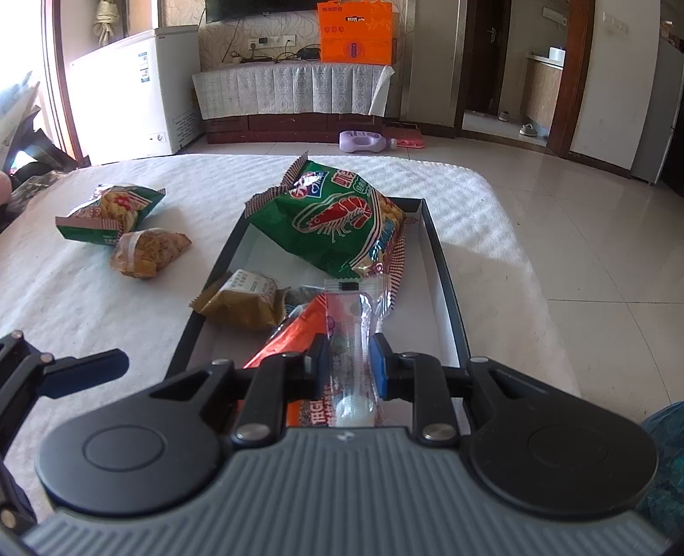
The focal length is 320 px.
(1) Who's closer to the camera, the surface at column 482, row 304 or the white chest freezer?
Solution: surface at column 482, row 304
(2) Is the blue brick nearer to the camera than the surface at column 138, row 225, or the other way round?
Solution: Not in frame.
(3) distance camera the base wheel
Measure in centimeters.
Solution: Not in the image.
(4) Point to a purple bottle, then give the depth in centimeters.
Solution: column 364, row 140, 170.9 cm
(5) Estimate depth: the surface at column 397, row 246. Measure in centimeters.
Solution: 26.5
